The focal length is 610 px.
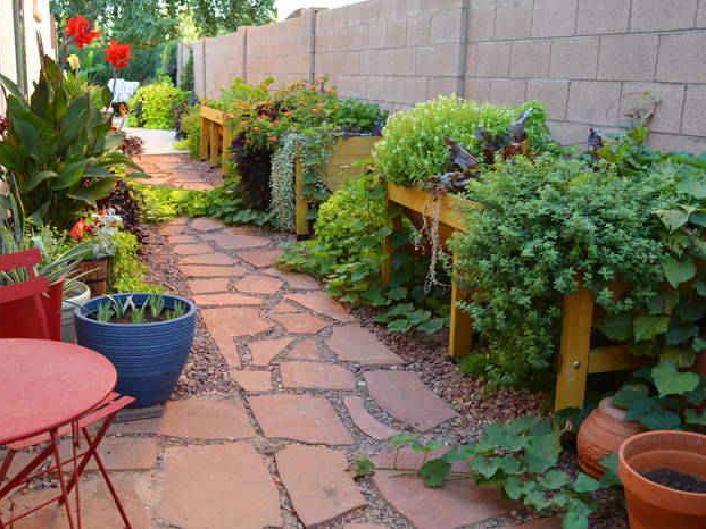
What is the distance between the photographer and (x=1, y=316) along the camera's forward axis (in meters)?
2.30

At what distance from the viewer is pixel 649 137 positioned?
302cm

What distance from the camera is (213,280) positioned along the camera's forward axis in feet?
14.6

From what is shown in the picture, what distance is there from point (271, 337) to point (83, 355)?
78.8 inches

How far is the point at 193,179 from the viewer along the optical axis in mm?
8259

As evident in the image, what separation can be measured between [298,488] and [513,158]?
1.69 meters

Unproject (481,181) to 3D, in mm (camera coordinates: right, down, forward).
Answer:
(601, -392, 2865)

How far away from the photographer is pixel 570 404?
7.84 feet

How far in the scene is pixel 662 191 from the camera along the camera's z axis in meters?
2.31

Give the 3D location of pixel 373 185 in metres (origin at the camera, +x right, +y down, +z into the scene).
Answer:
(0.12, -0.48, 3.72)

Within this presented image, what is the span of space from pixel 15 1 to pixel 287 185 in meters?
2.96

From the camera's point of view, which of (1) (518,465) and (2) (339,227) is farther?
(2) (339,227)

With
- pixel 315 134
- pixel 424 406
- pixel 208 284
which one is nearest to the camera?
pixel 424 406

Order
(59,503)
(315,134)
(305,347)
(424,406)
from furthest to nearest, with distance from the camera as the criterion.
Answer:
(315,134)
(305,347)
(424,406)
(59,503)

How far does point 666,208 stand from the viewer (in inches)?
85.5

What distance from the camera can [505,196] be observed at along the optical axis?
2.40 m

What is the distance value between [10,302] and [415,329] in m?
2.18

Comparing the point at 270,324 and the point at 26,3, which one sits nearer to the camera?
the point at 270,324

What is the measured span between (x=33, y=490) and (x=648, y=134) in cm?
306

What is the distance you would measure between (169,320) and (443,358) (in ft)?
4.93

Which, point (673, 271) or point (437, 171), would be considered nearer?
point (673, 271)

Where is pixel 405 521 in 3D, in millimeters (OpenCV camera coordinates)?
(172, 850, 2013)

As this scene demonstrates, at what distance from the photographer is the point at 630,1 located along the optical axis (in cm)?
305
